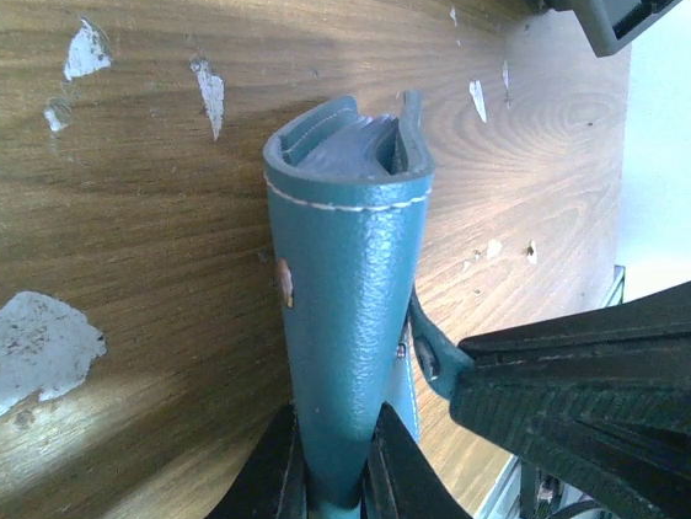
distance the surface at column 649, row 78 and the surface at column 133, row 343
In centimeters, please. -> approximately 61.8 cm
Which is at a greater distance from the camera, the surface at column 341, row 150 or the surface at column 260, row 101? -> the surface at column 260, row 101
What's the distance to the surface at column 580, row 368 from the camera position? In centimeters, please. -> approximately 8.9 cm
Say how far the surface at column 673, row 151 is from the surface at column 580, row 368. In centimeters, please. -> approximately 56.8 cm
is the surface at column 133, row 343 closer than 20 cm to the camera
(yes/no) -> yes
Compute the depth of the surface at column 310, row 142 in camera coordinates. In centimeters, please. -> approximately 8.8 cm
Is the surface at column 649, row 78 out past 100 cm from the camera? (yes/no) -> no
